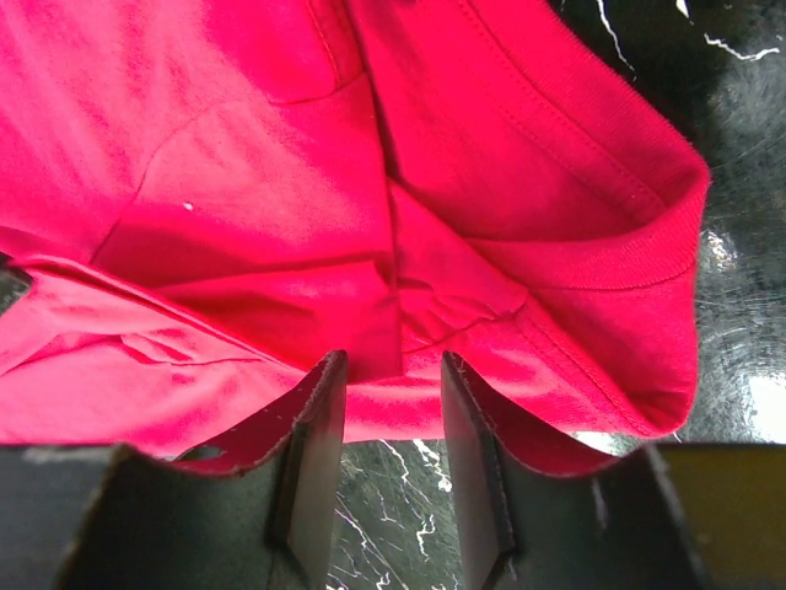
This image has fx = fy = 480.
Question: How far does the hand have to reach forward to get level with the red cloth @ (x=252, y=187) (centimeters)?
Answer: 4.3

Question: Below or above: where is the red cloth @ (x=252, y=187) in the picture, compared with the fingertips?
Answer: above

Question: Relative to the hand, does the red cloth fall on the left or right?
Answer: left

